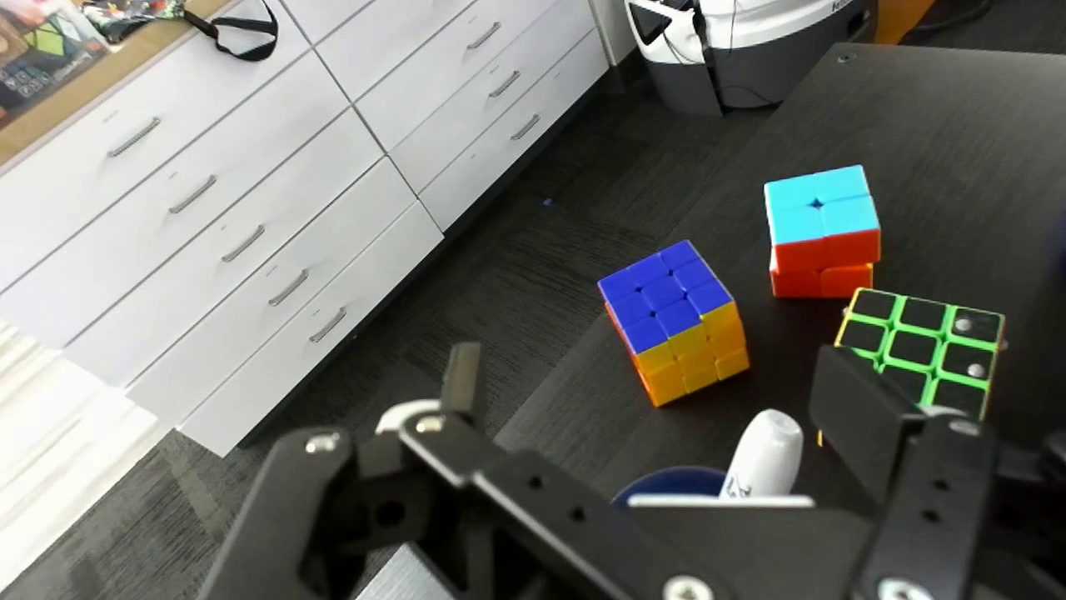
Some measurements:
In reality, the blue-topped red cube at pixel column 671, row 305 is 0.06m wide.
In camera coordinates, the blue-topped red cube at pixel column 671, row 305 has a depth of 0.33m.
